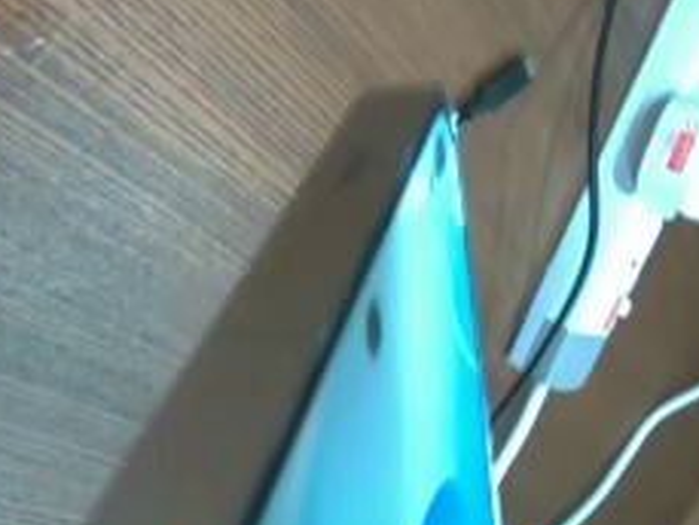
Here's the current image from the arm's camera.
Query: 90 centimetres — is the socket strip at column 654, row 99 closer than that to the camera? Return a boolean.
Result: true
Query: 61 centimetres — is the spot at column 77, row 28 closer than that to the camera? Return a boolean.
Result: true
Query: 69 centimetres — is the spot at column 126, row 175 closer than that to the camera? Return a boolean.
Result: true
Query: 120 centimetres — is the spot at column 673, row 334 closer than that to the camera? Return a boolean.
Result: true
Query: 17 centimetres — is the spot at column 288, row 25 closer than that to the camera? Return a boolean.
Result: false
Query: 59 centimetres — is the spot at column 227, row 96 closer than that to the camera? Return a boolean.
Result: true
